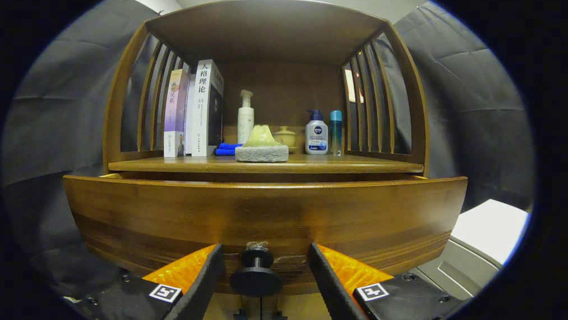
I want the one farther from the camera, the small lidded bowl at pixel 286,135 or the blue cloth at pixel 226,147.

The small lidded bowl is the more distant one.

I want the one farther from the camera, the white pump bottle at pixel 245,118 or the wooden cabinet drawer at pixel 264,212.

The white pump bottle is the more distant one.

I want the one farther from the camera, the grey block at pixel 262,152 or pixel 410,195.

The grey block at pixel 262,152 is the more distant one.

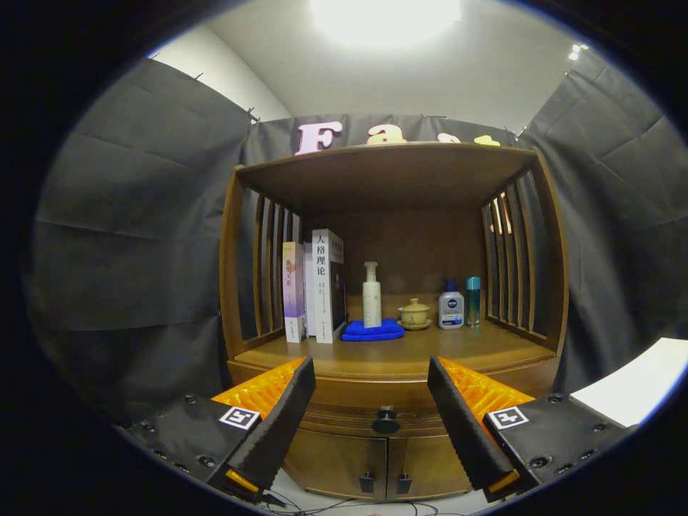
I want the one farther from the camera, the blue cloth at pixel 371,330 or pixel 256,364.

The blue cloth at pixel 371,330 is the more distant one.

I want the one farther from the camera, the wooden cabinet at pixel 388,286 or the lidded cup at pixel 414,313.

The wooden cabinet is the more distant one.

I want the one farther from the camera, the drawer at pixel 381,415 or pixel 269,281.

Pixel 269,281 is the more distant one.

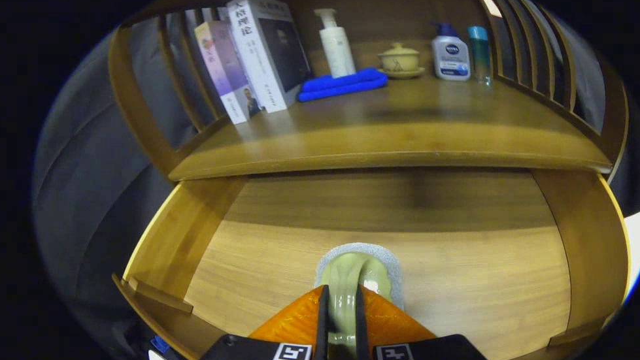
I want the one farther from the camera, the folded blue cloth at pixel 341,84 or pixel 423,112.

The folded blue cloth at pixel 341,84 is the more distant one.

I want the one farther from the camera, the countertop at pixel 393,136 or the saucer at pixel 403,74.

The saucer is the more distant one.

I want the one farther from the camera, pixel 321,72 or pixel 289,202.

Pixel 321,72 is the more distant one.

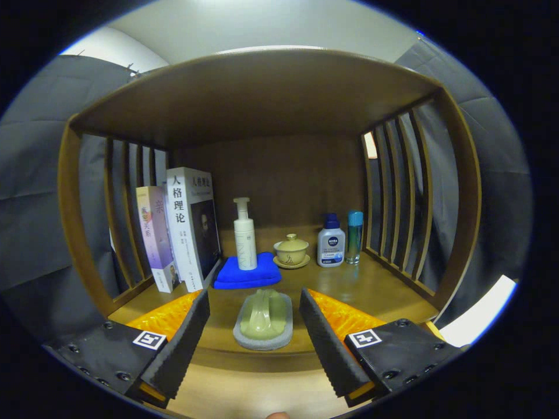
I want the one farther from the camera, the cabinet at pixel 259,99 or the lidded cup at pixel 291,251.

The lidded cup is the more distant one.

I want the one farther from the camera, pixel 279,196 or the pump bottle at pixel 244,241.

Pixel 279,196 is the more distant one.

I want the one farther from the camera, the blue cloth at pixel 248,274 or pixel 96,207.

Pixel 96,207 is the more distant one.

